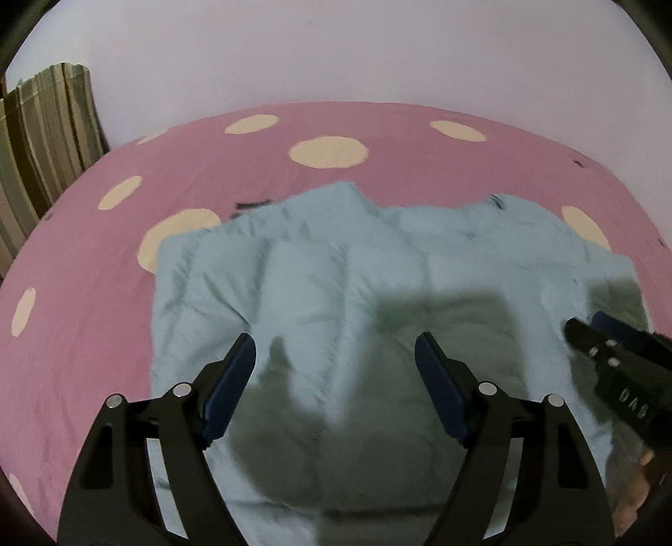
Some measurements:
Is it point (326, 448) or point (177, 209) that's closer to the camera? Point (326, 448) is in front.
I'm checking: point (427, 316) further than 10 inches from the camera? no
Give the depth of point (458, 385) relative to the camera. Roughly 2.9 inches.
Is point (368, 316) out past 12 inches from the camera? no
Estimate, in the real 3D scene, the distance from point (427, 316) to point (415, 406). approx 2.1 inches
How far does point (415, 406) lie from the point of view of this shot? Around 4.4 inches.
